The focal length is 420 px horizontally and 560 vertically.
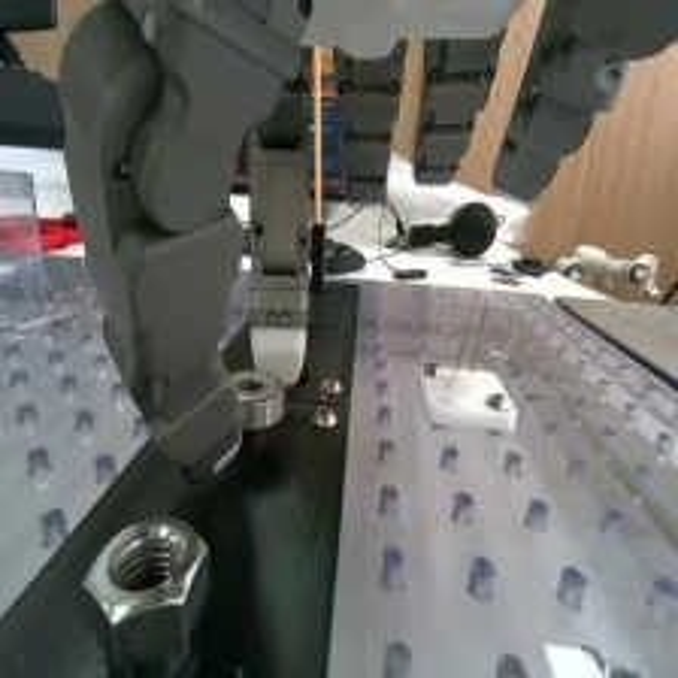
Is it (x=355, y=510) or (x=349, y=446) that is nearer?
(x=355, y=510)

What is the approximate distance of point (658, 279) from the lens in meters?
2.517

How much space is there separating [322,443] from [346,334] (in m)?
0.100

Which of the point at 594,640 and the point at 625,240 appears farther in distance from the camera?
the point at 625,240

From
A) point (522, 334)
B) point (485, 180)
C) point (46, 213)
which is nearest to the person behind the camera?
point (522, 334)

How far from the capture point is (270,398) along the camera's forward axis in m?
0.136

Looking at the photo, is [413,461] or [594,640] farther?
[413,461]

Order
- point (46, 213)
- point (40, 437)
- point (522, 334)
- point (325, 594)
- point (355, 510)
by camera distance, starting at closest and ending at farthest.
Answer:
point (325, 594) < point (355, 510) < point (40, 437) < point (522, 334) < point (46, 213)

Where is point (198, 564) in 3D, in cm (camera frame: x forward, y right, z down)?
(7.6, -2.7, 3.1)

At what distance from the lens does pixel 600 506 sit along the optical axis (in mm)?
137

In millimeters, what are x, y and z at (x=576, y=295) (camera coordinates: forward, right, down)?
(706, 400, -55)

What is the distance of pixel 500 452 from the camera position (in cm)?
16.2

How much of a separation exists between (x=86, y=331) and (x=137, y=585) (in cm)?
20.2

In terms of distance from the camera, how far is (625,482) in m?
0.150

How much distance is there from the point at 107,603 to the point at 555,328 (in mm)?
312

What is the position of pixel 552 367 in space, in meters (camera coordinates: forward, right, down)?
(0.241, 0.122, 0.013)

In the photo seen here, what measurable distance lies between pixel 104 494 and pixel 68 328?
0.542 ft

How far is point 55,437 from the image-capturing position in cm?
15.2

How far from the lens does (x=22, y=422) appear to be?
15.8 cm

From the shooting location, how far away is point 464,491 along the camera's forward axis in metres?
0.140

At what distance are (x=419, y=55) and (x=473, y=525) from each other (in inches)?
104.43

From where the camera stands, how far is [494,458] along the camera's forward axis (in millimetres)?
158

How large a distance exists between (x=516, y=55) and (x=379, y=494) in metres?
2.535
